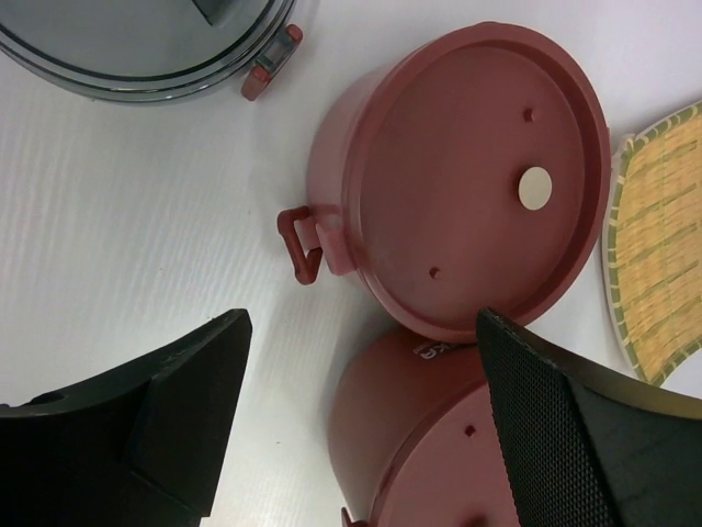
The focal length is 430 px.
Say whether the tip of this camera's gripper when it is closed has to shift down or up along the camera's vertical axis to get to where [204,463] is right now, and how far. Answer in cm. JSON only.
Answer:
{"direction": "down", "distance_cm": 3.2}

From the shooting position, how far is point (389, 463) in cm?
18.9

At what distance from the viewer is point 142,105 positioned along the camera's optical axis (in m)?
0.181

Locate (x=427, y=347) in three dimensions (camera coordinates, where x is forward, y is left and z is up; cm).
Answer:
(22.4, -3.7, -4.3)

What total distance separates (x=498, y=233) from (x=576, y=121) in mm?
68

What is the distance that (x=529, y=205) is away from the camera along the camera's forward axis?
0.209 meters

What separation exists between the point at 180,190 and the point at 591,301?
0.999 ft

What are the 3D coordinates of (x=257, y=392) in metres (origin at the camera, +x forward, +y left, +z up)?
(0.254, 0.059, -0.076)

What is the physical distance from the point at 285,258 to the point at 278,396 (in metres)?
0.085

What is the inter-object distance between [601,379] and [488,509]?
0.166 m

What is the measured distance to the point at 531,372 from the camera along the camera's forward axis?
10.1cm

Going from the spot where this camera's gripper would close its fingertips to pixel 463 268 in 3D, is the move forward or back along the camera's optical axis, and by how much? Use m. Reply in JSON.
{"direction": "forward", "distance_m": 0.062}

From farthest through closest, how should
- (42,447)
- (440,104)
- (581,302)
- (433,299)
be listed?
(581,302), (433,299), (440,104), (42,447)

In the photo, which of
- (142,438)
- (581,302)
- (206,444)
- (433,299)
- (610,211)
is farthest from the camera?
(581,302)

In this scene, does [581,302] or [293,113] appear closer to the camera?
[293,113]

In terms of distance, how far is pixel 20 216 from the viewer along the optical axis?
0.194m

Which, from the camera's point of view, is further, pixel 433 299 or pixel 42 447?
pixel 433 299

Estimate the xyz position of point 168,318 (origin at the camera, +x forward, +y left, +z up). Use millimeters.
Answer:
(227, 100, -29)

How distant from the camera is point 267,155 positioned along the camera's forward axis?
226 mm

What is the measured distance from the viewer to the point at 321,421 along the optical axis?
27.4cm

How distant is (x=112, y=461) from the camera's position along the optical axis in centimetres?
7.1

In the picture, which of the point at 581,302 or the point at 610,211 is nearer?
the point at 610,211

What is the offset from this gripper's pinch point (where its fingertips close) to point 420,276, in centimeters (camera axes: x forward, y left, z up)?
(5.4, -2.9, 1.3)

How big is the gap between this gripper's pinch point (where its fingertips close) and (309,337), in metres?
0.115

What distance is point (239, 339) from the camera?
0.141 m

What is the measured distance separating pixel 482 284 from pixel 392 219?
0.206 ft

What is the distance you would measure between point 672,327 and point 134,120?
42.8 cm
